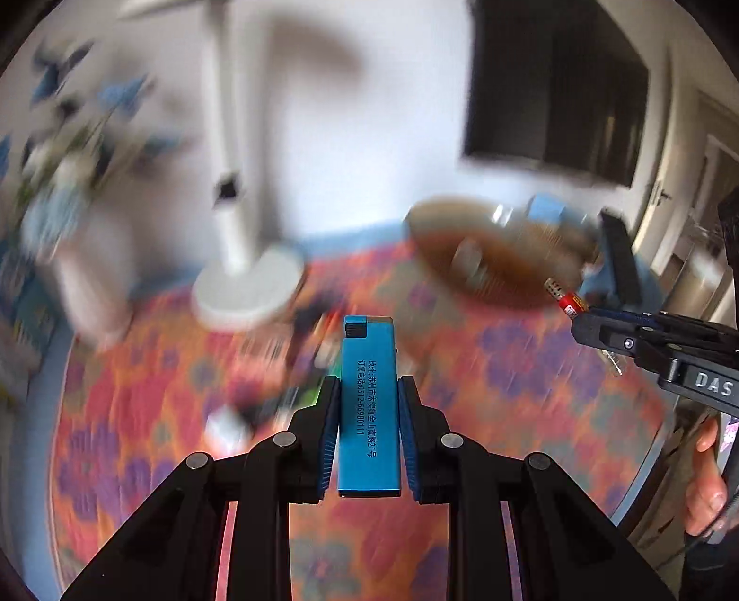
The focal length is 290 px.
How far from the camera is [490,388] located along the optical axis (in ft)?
0.877

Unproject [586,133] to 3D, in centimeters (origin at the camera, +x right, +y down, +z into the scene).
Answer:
(51.8, -40.3, 46.0)

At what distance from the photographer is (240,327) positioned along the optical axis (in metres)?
0.315

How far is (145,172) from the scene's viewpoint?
0.967ft

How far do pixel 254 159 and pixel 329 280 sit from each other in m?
0.217

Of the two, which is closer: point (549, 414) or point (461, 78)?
point (549, 414)

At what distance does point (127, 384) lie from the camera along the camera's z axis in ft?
0.761

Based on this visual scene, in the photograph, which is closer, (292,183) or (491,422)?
(491,422)

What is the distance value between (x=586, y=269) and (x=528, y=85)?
34.2cm

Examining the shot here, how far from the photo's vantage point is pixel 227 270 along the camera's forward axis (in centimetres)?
37.2

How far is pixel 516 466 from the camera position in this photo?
0.218ft

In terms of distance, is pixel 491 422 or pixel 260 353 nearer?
pixel 491 422

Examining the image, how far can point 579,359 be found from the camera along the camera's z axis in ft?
0.964

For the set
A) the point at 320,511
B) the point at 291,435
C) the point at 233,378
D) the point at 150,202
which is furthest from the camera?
the point at 150,202

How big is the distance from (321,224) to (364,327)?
39.3 cm

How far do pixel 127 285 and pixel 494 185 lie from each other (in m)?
0.777

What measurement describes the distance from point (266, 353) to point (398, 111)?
417 millimetres

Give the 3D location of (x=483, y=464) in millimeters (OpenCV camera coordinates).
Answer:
(31, 44, 65)

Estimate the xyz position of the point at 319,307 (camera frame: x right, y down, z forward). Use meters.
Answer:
(-0.054, 0.007, 0.311)

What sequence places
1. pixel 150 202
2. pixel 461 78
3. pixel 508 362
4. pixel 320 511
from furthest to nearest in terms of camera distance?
1. pixel 461 78
2. pixel 150 202
3. pixel 508 362
4. pixel 320 511

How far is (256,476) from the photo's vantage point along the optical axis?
5.9cm

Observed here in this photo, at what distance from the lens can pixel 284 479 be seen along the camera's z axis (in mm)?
64
